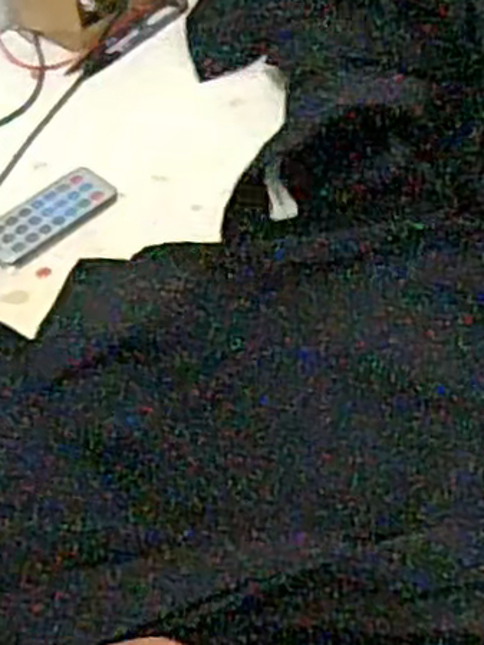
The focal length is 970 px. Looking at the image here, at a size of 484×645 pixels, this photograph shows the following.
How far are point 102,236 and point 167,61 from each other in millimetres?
172

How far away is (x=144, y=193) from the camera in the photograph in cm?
61.5

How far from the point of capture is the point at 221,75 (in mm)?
675

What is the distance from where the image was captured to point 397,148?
20.88 inches

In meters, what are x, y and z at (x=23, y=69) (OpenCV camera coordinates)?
(-0.159, -0.184, 0.695)

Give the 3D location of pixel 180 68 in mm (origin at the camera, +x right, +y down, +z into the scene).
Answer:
(-44, -183, 687)

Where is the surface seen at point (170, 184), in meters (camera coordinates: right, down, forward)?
(-0.046, -0.090, 0.622)

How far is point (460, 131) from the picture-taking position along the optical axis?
0.531 metres

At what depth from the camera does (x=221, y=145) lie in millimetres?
640

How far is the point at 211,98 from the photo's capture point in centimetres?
66.5

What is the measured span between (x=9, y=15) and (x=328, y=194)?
0.333 metres

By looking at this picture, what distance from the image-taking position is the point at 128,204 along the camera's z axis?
608 mm

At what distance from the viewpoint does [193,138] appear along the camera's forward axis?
647 mm

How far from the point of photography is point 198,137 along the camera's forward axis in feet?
2.122
